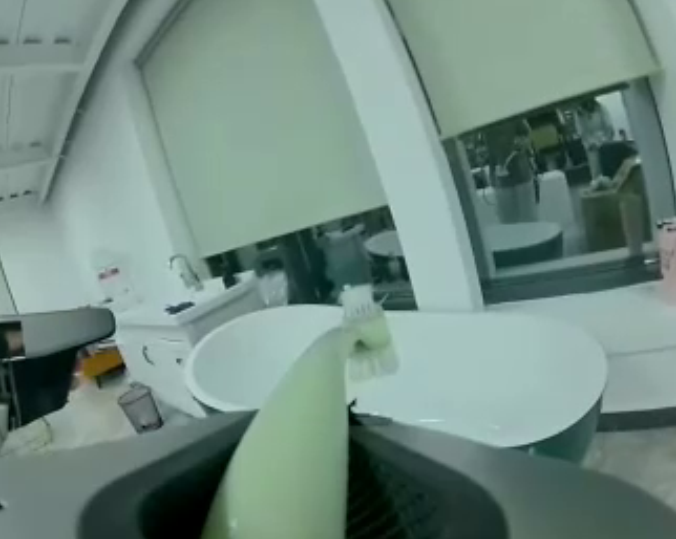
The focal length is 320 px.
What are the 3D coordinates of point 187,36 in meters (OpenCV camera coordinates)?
(-0.824, -1.332, 1.409)

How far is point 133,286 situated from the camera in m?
2.44

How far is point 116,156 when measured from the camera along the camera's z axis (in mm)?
1967

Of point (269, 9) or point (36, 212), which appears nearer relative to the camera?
point (269, 9)

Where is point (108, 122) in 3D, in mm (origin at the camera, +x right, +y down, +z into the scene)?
(-1747, -1134, 1906)

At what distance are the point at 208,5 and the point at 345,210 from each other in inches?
52.55

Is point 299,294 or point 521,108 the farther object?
point 299,294

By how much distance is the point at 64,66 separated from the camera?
4.811 feet

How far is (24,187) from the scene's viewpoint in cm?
341.3

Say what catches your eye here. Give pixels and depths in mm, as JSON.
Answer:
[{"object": "bathtub", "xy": [486, 361], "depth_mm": 964}]

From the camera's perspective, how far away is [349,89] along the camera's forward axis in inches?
39.35

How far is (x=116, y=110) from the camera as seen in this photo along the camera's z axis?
1784mm

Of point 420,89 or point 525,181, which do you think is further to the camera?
point 525,181

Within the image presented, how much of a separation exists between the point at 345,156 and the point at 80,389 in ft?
11.83

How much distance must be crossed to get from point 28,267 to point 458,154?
590.7 cm

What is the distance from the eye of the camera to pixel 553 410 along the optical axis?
2.418 ft

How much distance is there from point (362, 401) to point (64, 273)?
535.6cm

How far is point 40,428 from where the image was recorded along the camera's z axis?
190.9 cm
